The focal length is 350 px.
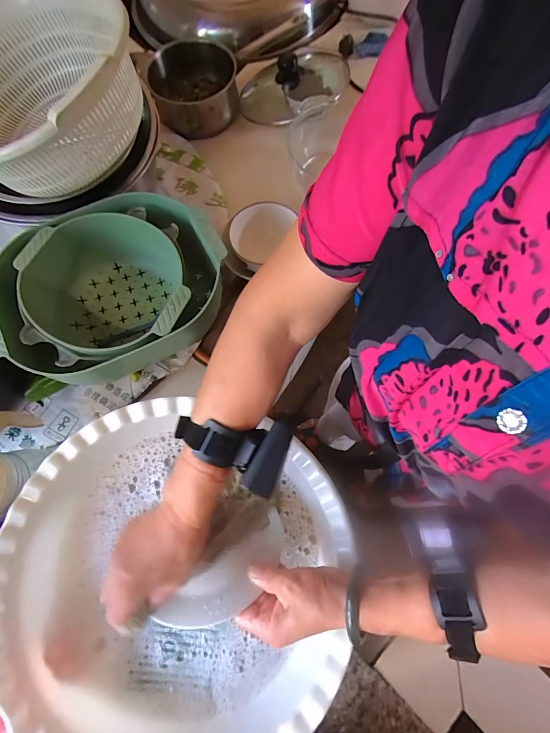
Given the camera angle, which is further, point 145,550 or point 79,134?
point 79,134

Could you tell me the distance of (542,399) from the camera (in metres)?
0.159

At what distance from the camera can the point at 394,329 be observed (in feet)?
0.670

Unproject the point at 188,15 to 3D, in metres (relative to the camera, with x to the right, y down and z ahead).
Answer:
(-0.210, -0.856, 0.852)

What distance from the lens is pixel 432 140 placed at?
0.506 ft

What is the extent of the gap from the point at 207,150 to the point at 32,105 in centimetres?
30.0

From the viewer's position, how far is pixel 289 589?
32.6 centimetres

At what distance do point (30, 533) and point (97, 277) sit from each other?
35.9cm

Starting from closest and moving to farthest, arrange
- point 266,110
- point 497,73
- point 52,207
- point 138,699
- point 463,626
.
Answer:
point 497,73 → point 463,626 → point 138,699 → point 52,207 → point 266,110

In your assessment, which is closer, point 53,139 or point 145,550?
point 145,550

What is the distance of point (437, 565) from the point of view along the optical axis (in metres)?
0.313

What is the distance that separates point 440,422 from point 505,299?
83 mm

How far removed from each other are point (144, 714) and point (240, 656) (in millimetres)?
113

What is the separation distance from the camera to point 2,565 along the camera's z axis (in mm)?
375

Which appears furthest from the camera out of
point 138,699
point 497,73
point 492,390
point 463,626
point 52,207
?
point 52,207

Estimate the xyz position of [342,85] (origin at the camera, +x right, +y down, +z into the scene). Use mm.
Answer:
(138, -575, 716)

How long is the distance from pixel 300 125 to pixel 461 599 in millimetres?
754

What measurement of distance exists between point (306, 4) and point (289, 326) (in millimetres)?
973

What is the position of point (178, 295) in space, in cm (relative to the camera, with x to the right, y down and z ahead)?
(-11.9, -8.7, 43.1)

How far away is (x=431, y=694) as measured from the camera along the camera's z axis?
437mm

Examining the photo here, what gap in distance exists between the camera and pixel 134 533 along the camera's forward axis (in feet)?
1.057

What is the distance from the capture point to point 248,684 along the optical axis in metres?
0.389
